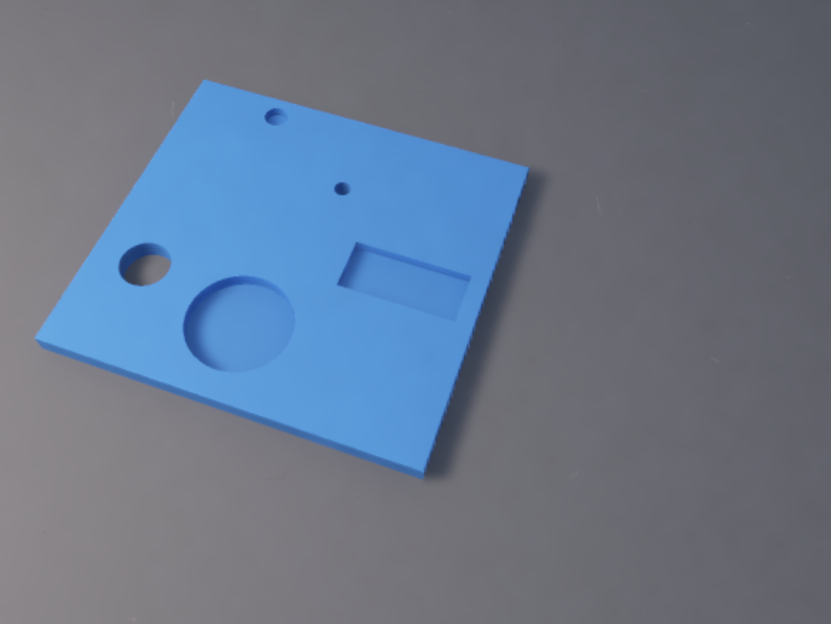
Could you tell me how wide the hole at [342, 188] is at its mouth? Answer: 0.8 cm
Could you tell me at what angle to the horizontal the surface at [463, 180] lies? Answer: 0°
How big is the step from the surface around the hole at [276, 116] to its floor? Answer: 0.5 cm
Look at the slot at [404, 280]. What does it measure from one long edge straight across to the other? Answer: 2.4 cm
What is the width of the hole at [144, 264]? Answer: 2.3 cm
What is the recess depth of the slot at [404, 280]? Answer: 0.5 cm
